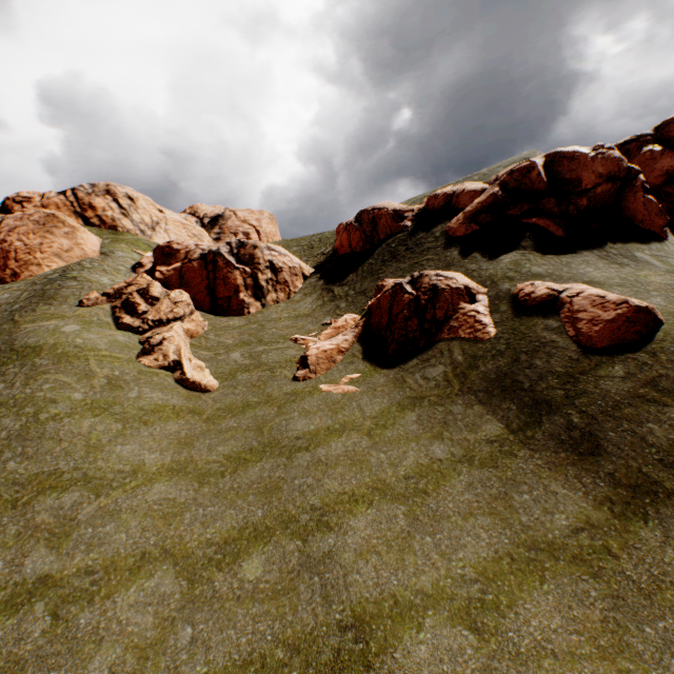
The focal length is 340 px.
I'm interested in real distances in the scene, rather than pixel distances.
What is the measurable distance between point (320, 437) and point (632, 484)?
912 cm

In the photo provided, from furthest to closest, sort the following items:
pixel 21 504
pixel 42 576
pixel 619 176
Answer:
pixel 619 176, pixel 21 504, pixel 42 576

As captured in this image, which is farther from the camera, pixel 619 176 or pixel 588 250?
pixel 619 176

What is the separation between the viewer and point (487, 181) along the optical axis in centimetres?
2439

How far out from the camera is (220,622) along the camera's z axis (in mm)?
7719

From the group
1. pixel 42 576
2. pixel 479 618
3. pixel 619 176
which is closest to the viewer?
pixel 479 618

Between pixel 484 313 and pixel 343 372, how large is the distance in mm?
7103

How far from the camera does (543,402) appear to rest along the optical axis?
1123cm

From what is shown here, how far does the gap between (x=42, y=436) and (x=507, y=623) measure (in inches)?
605

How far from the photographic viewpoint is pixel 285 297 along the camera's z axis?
2750cm

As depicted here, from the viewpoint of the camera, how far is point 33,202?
1754 inches

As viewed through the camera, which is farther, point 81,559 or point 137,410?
point 137,410

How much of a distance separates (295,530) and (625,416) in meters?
10.2

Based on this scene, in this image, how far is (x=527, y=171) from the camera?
65.8 ft

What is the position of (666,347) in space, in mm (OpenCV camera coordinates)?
(10719, 326, 10977)

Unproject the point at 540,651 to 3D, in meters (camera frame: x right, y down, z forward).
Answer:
(3.96, 6.11, 6.55)

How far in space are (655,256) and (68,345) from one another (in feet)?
97.0

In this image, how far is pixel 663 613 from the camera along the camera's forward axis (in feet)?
22.0

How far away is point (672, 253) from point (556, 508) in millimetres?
17675

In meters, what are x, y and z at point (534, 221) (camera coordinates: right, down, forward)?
(11.16, -6.52, 19.05)

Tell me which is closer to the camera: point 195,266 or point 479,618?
point 479,618

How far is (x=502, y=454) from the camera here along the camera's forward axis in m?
10.6

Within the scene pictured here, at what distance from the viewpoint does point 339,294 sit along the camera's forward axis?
2480 cm
